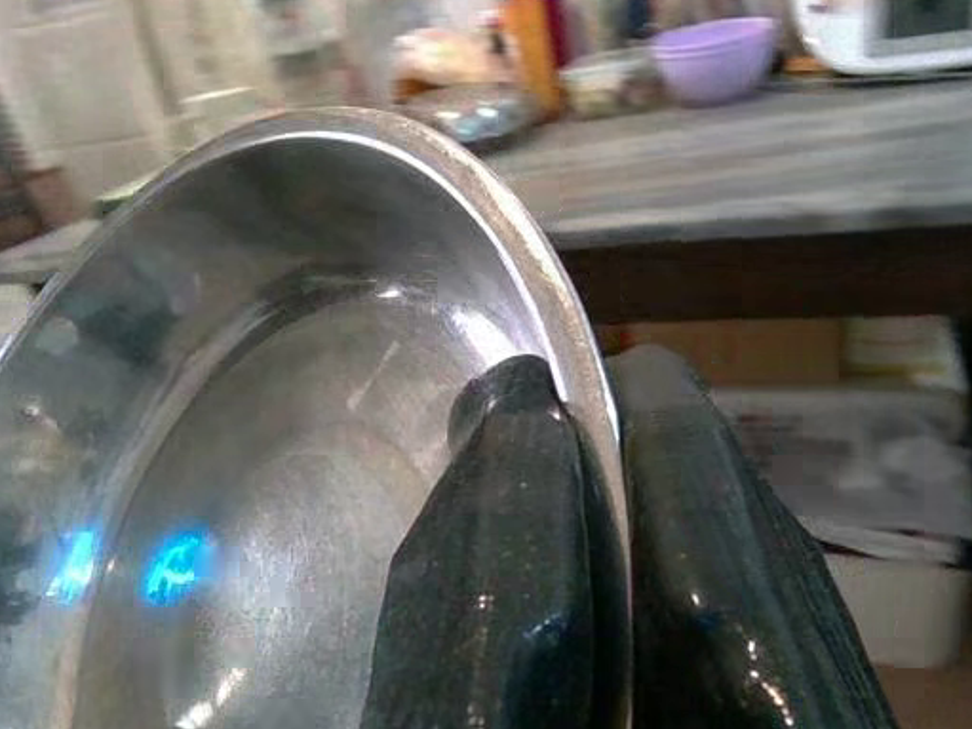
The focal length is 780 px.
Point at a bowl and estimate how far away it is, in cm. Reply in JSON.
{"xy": [718, 59], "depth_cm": 86.1}
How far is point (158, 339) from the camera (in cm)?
17.0
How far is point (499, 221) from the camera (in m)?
0.097
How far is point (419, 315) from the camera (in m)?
0.145
